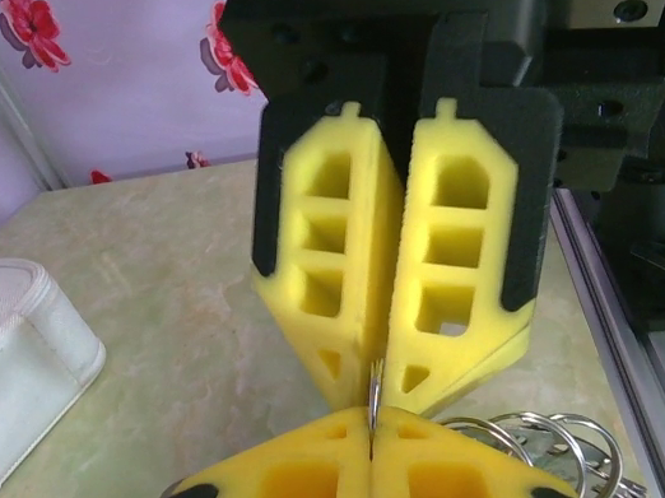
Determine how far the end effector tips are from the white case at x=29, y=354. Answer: 34.3 centimeters
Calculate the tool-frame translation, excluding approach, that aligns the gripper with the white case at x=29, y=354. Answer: 23.7 centimeters left, then 16.1 centimeters down
